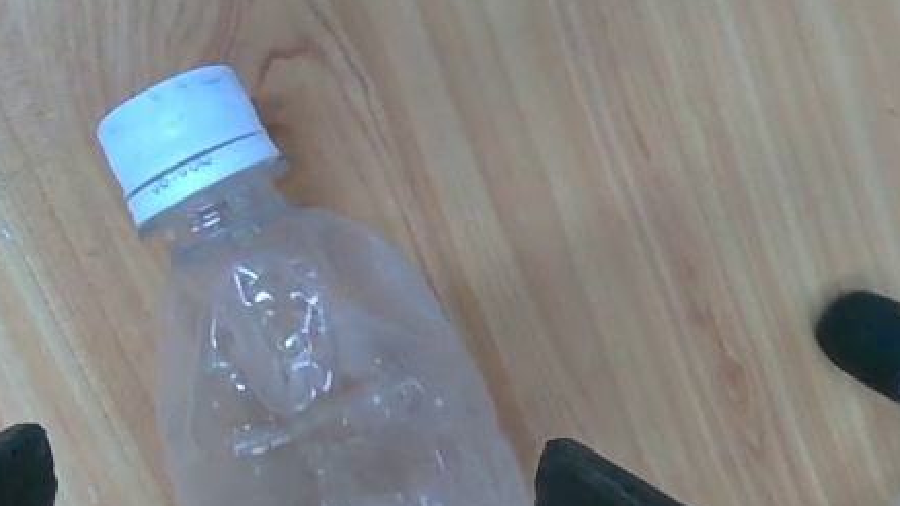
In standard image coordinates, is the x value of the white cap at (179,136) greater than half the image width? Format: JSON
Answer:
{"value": "no"}
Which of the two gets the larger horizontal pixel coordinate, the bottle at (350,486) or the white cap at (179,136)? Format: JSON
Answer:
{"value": "the bottle"}
